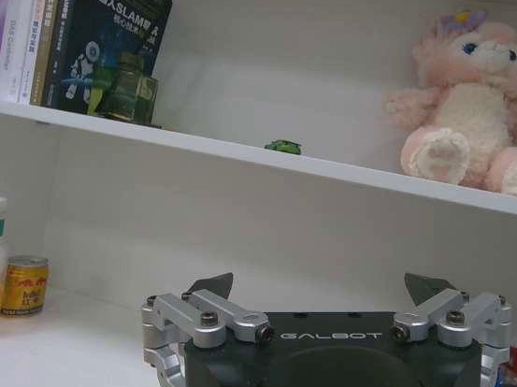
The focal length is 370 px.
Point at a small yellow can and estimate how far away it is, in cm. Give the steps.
Position in the image: (23, 285)
Edges: (21, 314), (29, 255)
Span in pixels = √((29 − 21)² + (314 − 255)²) = 60 px
Real span ≈ 9.8 cm
Depth = focal length × real span / span in pixels = 370 × 9.8 / 60 = 60.4 cm
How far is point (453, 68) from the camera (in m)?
0.510
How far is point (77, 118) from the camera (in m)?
0.470
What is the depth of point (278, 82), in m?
0.669
